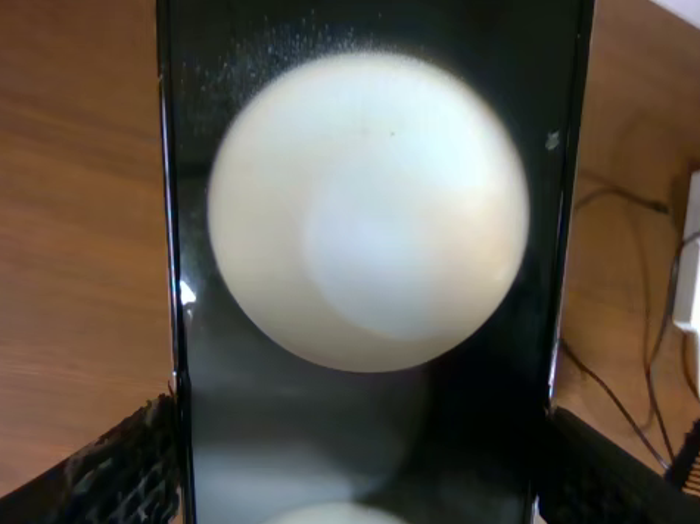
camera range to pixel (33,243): 384 mm
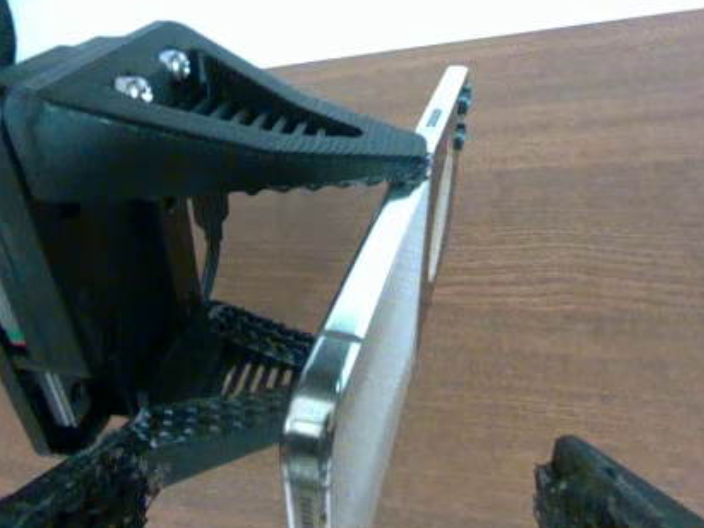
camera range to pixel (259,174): 112 mm
